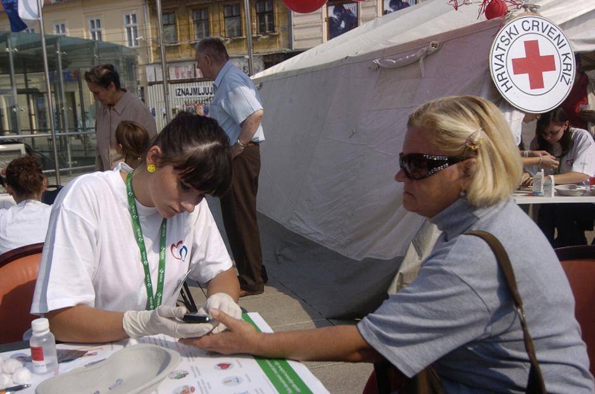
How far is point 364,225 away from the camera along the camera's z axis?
14.4 ft

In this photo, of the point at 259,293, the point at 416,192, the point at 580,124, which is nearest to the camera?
the point at 416,192

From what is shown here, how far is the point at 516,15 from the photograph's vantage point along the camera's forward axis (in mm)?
3449

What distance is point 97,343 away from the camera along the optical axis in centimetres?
148

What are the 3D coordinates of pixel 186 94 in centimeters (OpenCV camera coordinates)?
(-532, -490, 2484)

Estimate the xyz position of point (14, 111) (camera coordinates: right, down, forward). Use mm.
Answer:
(-5273, -1585, 9656)

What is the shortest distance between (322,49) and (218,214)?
2.86 metres

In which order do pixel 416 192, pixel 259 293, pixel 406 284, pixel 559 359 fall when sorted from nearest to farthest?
pixel 559 359 → pixel 416 192 → pixel 406 284 → pixel 259 293

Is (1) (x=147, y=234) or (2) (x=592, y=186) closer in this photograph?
(1) (x=147, y=234)

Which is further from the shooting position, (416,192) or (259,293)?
(259,293)

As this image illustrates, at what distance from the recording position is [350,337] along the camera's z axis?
133 cm

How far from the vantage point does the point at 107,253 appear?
1585 millimetres

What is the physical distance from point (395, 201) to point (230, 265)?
225 cm

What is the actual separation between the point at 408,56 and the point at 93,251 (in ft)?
11.1

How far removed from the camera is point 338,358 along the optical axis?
136 cm

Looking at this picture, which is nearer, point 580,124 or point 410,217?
point 410,217

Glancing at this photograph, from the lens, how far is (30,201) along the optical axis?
9.58 feet

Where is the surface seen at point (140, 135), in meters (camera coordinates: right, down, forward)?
(-1.19, -0.46, 3.93)

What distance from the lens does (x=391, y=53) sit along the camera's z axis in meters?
4.59

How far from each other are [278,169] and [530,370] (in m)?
5.85

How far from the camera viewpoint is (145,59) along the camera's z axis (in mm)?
28984

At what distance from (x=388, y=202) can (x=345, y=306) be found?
88 centimetres

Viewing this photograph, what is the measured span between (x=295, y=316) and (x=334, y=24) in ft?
73.7
